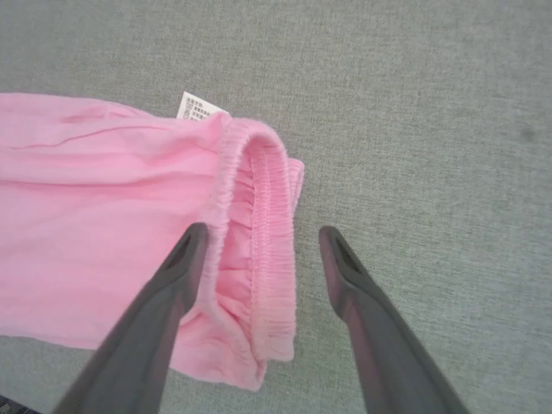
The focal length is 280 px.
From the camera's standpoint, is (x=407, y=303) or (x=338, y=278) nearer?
(x=338, y=278)

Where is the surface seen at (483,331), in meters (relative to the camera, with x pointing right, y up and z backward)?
(0.092, -0.055, -0.132)

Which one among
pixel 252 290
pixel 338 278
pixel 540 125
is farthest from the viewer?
pixel 540 125

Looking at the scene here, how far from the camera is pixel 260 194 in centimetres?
12.5

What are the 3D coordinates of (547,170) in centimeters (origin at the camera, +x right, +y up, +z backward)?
(12.6, 1.7, -13.8)

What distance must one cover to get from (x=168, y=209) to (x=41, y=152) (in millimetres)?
85

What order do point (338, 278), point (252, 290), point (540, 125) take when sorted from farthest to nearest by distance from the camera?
1. point (540, 125)
2. point (252, 290)
3. point (338, 278)

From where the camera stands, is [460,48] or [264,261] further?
[460,48]

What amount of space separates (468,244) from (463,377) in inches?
2.33

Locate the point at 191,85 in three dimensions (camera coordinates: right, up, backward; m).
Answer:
(-0.050, 0.071, -0.163)

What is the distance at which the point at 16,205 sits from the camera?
14.7 cm

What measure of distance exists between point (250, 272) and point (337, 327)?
0.051 m

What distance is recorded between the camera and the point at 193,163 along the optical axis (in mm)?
138

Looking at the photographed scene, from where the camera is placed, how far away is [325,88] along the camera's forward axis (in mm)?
154

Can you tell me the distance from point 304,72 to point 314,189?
0.216ft

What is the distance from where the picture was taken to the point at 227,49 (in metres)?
0.165

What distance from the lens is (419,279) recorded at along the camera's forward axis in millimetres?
137

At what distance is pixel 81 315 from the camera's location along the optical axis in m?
0.140

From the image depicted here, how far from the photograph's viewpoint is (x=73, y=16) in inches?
7.26

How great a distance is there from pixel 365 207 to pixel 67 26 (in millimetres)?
232

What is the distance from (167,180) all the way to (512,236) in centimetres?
16.4

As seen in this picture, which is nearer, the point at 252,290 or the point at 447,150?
the point at 252,290

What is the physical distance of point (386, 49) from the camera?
0.154m
